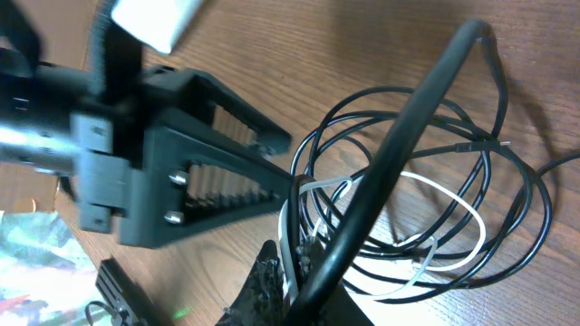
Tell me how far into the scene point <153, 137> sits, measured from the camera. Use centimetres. 11.5
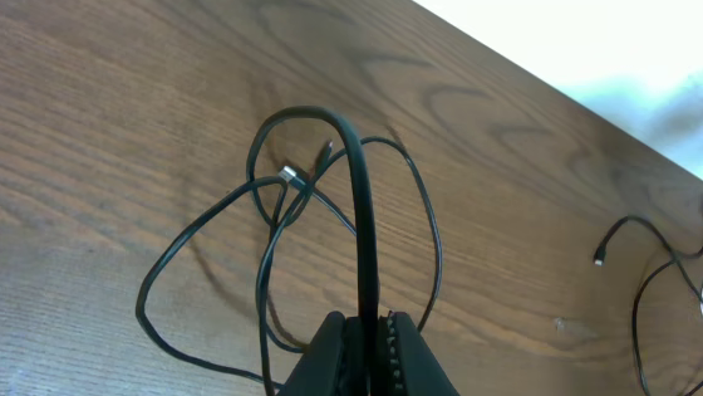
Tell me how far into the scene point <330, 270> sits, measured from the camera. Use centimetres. 39.5
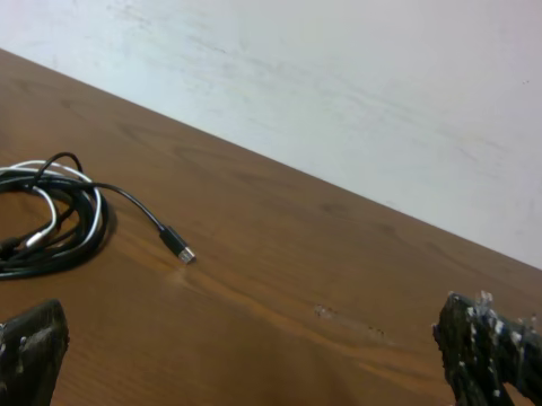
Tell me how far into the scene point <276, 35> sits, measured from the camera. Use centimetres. 54.8
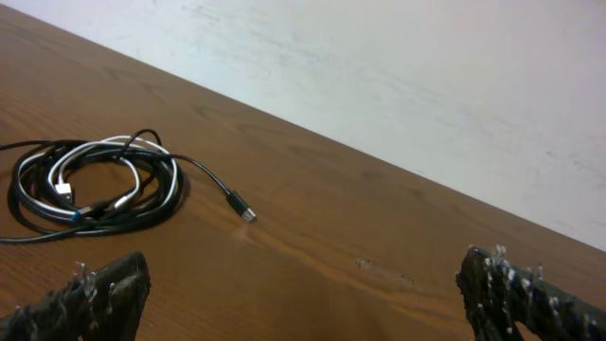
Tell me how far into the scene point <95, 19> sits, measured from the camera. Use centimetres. 67.0
